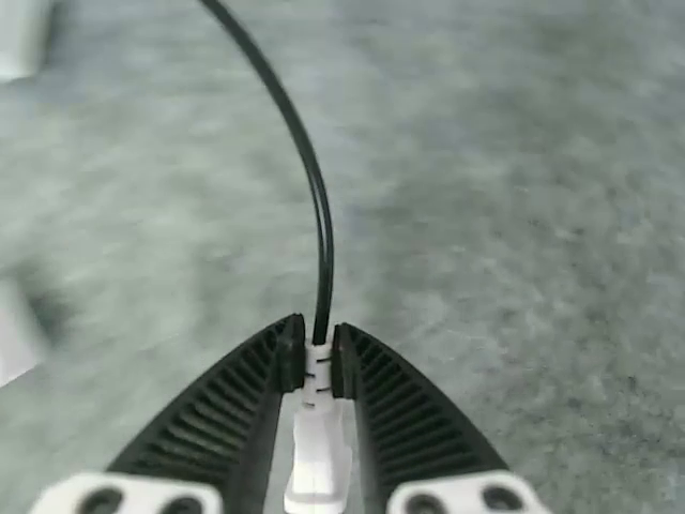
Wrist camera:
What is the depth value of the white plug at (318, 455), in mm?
122 millimetres from the camera.
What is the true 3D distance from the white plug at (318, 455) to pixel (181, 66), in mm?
I get 127 millimetres.
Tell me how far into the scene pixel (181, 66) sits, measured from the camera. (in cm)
That's 15.8 centimetres.
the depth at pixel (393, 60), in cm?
Maybe 15.7 centimetres.
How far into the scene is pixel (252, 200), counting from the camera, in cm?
Close to 16.2 centimetres.
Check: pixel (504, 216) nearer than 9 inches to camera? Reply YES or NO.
YES.
